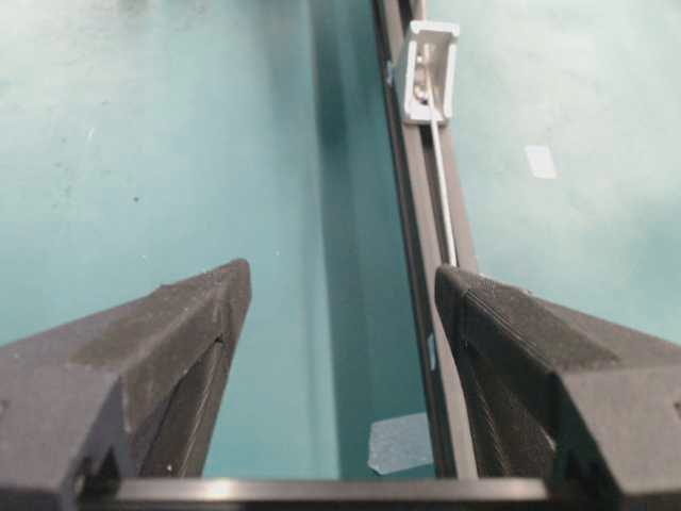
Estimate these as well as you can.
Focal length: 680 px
please estimate depth for the spot at pixel (x=650, y=40)
In cm, please. Roughly is fine. Reply in plain English.

It's 38 cm away.

please estimate depth for the spot at pixel (x=451, y=182)
In cm, please. Roughly is fine. Reply in plain English.

It's 25 cm away.

please estimate depth for the spot at pixel (x=266, y=344)
In cm, please. Roughly is fine. Reply in plain English.

It's 25 cm away.

please estimate depth for the spot at pixel (x=297, y=39)
In cm, please. Roughly is fine. Reply in plain English.

It's 33 cm away.

please estimate depth for the spot at pixel (x=362, y=285)
In cm, please. Roughly is fine. Reply in plain English.

It's 26 cm away.

please estimate depth for the spot at pixel (x=577, y=418)
In cm, please. Roughly is fine. Reply in plain English.

It's 9 cm away.

how far away is the spot at pixel (x=287, y=236) from the camera in this shot
In cm, please. Roughly is fine. Reply in plain English.

I'd estimate 27 cm.

Give the 3D distance separating the spot at pixel (x=287, y=236) and the spot at pixel (x=266, y=344). In cm, please. Roughly is fine. Reply in plain English.

My estimate is 5 cm.

